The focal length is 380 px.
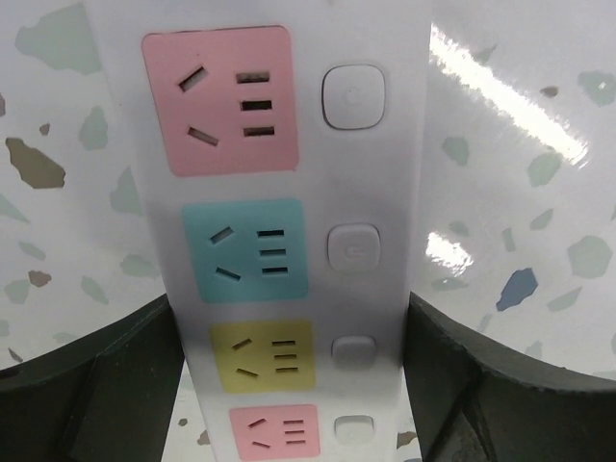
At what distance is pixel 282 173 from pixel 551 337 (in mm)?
139

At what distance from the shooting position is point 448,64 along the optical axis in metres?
0.113

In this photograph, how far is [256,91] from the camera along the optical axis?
8.8cm

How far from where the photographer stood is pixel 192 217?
0.335ft

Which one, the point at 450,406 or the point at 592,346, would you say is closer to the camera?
the point at 450,406

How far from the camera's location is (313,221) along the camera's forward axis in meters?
0.104

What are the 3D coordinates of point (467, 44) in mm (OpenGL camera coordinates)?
(45, 56, -110)

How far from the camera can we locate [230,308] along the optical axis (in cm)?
11.6

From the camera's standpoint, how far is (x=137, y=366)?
9.8 centimetres

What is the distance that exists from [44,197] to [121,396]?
0.099 metres

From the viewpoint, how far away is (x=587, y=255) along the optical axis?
14.0 centimetres

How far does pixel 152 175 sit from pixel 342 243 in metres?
0.054

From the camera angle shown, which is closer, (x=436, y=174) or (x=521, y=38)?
(x=521, y=38)

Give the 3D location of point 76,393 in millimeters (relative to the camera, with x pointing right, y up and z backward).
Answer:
(-47, -31, -73)

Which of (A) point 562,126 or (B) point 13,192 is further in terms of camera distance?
(B) point 13,192

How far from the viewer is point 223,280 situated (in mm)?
111
